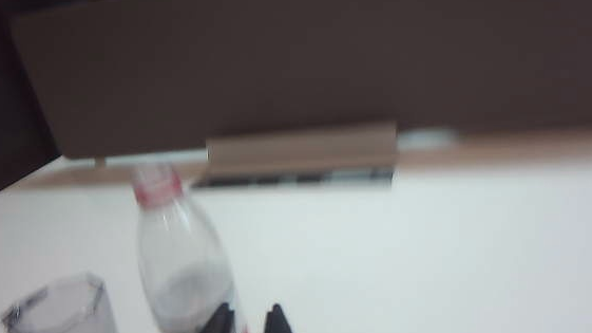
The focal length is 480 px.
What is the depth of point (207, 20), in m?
0.848
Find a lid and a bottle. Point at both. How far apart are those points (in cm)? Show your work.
Lid: pixel (157, 185), depth: about 32.9 cm
Bottle: pixel (186, 272), depth: about 33.1 cm
Difference in the image plane: about 6.3 cm
Depth difference = 33.1 - 32.9 = 0.2 cm
Straight-line distance = sqrt(difference in the image plane^2 + depth difference^2) = sqrt(6.3^2 + 0.2^2) = 6.3 cm
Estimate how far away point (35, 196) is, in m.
1.017
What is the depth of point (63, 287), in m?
0.457
